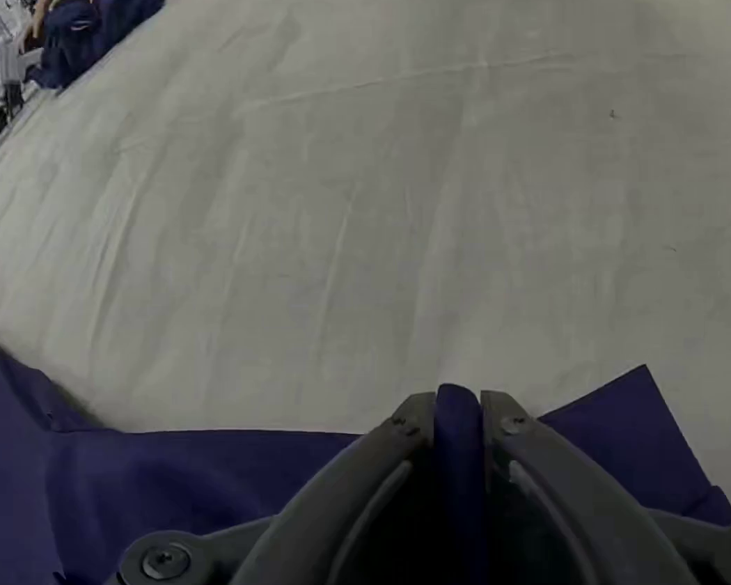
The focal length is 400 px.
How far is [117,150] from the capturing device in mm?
280

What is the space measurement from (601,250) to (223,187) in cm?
18.8

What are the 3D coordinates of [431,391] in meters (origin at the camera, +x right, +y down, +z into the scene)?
(0.021, 0.033, 0.128)

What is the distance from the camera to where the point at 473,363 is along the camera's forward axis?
0.418ft

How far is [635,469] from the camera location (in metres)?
0.08

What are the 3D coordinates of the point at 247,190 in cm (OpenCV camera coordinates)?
(-6.3, -5.0, 19.9)

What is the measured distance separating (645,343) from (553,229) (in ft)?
0.18

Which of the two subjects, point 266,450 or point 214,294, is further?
point 214,294

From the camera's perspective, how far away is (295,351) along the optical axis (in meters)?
0.15

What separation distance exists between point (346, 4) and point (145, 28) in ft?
1.34

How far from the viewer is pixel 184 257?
0.19 metres

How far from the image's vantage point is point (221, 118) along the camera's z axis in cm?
24.1

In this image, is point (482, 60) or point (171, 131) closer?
point (482, 60)

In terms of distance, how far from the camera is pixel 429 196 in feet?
0.52

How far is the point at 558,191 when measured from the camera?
0.462 feet

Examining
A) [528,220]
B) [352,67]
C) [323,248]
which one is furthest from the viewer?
[352,67]

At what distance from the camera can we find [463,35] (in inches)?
8.01

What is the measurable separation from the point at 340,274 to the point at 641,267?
0.12 meters

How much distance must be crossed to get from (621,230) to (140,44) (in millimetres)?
595

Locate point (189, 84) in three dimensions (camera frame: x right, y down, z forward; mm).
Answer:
(-157, -163, 287)

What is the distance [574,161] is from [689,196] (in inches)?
2.07

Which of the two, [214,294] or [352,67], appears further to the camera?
[352,67]

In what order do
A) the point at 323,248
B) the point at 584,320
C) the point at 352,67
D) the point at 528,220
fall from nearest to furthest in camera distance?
1. the point at 584,320
2. the point at 528,220
3. the point at 323,248
4. the point at 352,67
